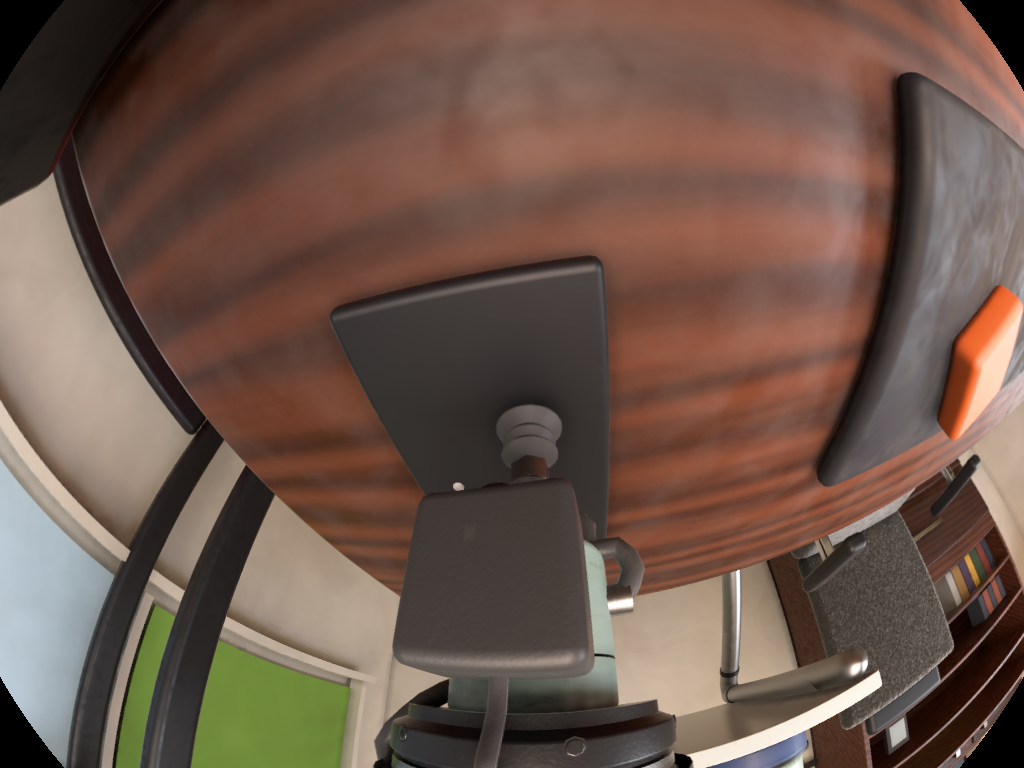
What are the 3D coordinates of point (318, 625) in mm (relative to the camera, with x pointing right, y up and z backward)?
(-972, -1213, -1311)

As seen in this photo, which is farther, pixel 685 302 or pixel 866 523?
pixel 866 523

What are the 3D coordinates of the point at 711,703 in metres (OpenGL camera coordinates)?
(1.056, -1.691, -1.119)

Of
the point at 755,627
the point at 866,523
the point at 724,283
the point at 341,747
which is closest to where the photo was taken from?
the point at 724,283

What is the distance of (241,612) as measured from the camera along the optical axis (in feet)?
3.040

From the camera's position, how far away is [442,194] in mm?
100

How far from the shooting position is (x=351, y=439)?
0.559 feet

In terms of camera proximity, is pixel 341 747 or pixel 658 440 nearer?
pixel 658 440

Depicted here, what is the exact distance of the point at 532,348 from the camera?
4.87 inches

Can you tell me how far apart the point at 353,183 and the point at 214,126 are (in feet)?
0.229

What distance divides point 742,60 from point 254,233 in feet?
0.605

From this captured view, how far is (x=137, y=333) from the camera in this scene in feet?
2.191

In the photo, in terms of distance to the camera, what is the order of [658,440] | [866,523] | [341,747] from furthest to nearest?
[341,747] → [866,523] → [658,440]

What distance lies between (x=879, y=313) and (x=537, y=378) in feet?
0.603

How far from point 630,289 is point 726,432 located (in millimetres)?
104

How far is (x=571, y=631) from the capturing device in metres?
0.041

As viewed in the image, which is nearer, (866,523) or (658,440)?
(658,440)

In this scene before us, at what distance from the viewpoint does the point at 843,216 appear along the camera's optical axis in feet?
0.294

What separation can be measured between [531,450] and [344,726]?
2.154 metres

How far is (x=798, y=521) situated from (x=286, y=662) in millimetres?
1874

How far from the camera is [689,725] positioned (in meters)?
0.392

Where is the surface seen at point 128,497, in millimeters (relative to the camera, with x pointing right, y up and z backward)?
(-1249, -370, -623)

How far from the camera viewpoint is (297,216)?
0.332 ft
